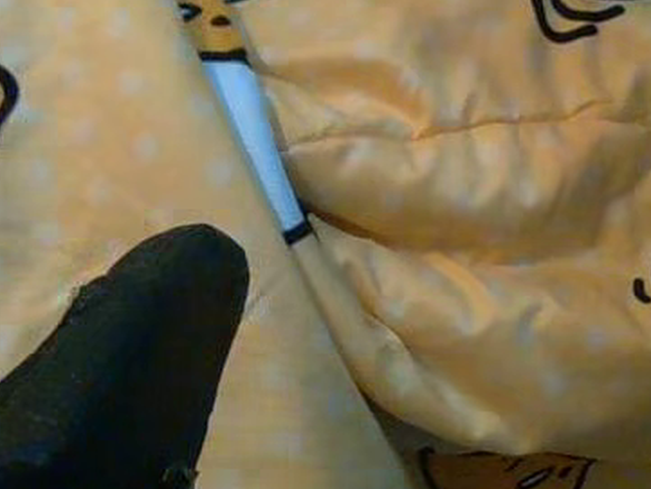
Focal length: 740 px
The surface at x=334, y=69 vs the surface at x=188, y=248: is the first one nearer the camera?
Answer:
nope
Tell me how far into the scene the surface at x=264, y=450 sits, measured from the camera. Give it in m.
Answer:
about 0.280 meters
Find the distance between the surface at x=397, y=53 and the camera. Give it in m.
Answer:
about 0.327 meters
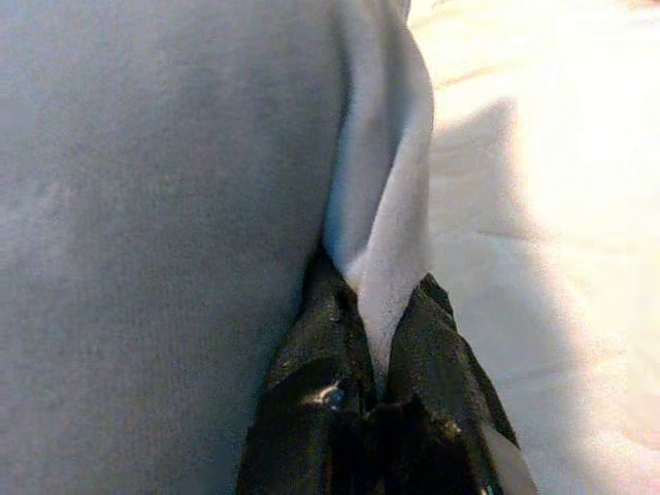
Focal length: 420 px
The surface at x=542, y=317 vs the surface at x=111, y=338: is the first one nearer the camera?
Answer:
nope
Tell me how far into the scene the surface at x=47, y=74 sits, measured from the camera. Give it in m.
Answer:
about 0.074 meters
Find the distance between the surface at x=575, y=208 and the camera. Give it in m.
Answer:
about 0.220 meters
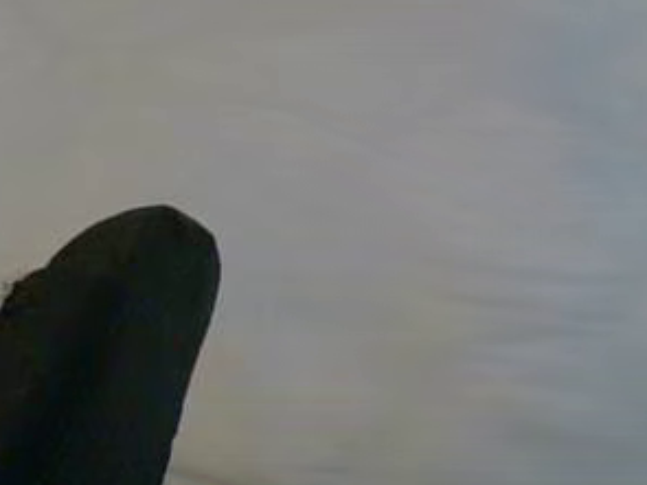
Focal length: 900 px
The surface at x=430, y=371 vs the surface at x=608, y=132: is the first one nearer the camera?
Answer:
yep
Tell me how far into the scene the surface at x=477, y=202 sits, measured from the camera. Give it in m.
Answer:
about 0.296 meters
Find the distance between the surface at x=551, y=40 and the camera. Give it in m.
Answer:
about 0.353 meters
